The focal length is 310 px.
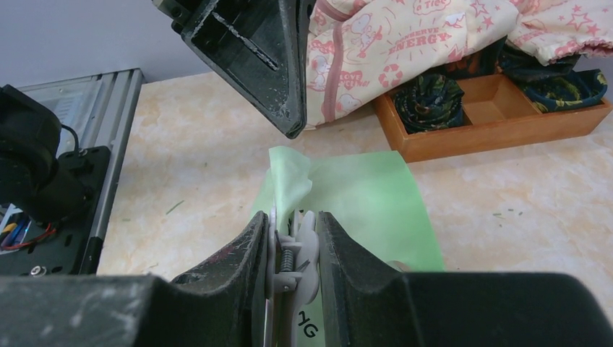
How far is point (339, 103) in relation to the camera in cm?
41.1

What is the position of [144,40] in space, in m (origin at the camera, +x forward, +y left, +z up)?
(0.560, 0.293, 0.244)

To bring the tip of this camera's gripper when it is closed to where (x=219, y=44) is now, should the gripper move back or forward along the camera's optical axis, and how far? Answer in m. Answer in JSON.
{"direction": "forward", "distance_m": 0.035}

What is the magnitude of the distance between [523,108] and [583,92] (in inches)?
2.48

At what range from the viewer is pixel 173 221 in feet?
1.234

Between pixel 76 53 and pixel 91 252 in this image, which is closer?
pixel 91 252

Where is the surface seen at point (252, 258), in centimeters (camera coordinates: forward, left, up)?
(9.3, 1.6, -2.5)

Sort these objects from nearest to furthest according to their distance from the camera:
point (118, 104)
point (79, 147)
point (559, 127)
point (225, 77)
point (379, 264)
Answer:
point (379, 264) < point (225, 77) < point (559, 127) < point (79, 147) < point (118, 104)

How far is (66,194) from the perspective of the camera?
0.360m

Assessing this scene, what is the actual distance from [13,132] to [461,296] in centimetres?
38.6

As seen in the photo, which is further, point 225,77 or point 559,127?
point 559,127

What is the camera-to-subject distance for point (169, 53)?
0.584 metres

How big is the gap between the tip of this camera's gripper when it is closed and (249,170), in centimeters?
27.9

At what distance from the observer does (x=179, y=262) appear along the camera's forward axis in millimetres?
342

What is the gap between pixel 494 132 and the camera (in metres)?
0.380

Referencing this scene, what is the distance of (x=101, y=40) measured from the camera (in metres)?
0.545

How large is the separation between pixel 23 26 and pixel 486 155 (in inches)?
29.04

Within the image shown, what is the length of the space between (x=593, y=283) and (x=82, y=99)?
2.460 feet

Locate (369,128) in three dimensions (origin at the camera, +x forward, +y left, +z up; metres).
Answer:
(0.449, -0.090, 0.068)

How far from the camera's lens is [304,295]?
0.387 feet

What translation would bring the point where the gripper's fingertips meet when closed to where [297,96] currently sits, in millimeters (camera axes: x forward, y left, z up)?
(19, 1, 63)

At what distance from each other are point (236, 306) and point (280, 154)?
132mm

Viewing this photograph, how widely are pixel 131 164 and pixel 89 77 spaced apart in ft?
0.897

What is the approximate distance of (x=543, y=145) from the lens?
407 mm

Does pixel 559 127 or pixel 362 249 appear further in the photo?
pixel 559 127

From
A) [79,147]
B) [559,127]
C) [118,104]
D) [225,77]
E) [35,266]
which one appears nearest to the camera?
[225,77]

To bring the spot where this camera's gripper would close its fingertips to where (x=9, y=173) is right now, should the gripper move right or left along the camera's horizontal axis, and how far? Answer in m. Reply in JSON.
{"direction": "left", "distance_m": 0.280}
